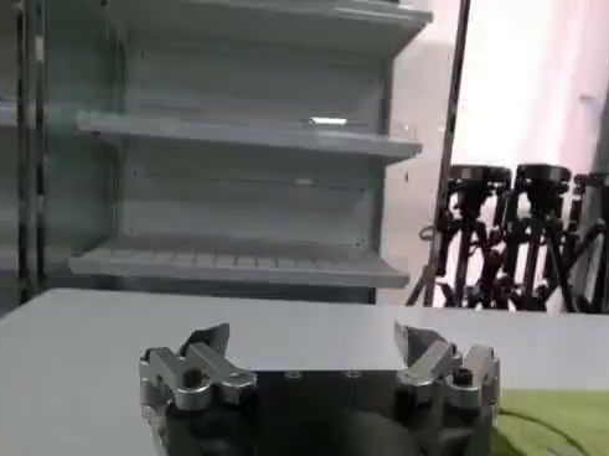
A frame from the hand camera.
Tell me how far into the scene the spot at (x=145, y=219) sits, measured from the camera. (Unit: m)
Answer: 1.369 m
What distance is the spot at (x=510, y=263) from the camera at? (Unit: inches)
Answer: 52.5 in
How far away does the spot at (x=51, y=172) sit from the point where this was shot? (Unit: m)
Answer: 0.926 m
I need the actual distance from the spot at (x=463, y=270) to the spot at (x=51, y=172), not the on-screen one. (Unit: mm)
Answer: 1166 mm
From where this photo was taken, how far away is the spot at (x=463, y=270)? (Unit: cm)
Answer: 128.3 cm
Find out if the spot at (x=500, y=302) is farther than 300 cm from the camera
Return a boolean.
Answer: False
